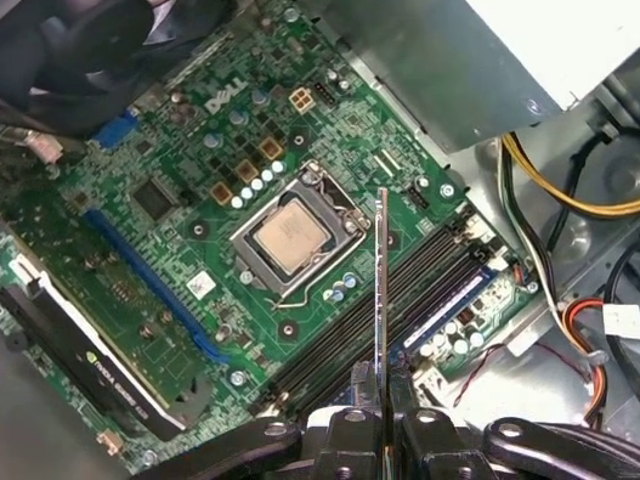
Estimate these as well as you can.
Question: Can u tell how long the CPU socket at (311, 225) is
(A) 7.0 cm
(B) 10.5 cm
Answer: A

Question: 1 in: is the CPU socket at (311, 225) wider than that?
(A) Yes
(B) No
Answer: A

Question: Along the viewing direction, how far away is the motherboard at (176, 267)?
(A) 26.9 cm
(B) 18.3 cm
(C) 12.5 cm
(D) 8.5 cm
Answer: A

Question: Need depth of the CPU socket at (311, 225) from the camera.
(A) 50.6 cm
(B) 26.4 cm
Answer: B

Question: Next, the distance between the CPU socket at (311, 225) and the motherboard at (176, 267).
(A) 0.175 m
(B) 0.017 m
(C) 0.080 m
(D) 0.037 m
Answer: C

